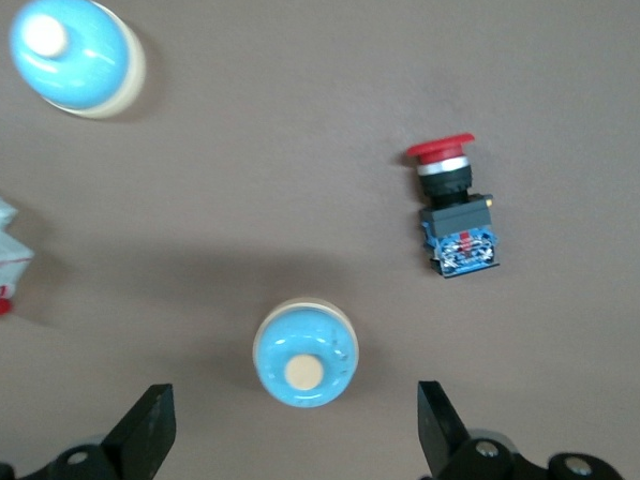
Question: Report the point-to-point distance between the spot at pixel (x=337, y=271) and the spot at pixel (x=435, y=458). Give it in cm. A rough figure will do.
Answer: 15 cm

Question: Checking: how far is the spot at pixel (x=435, y=458) from my camera right now (cm)? A rough figure will do.
Answer: 12 cm

Question: The spot at pixel (x=337, y=271): less than 49 cm from camera? Answer yes or no.
Answer: yes

Question: How far off is the spot at pixel (x=78, y=376) from whoever took this picture (cm)? A rough figure will do.
Answer: 27 cm

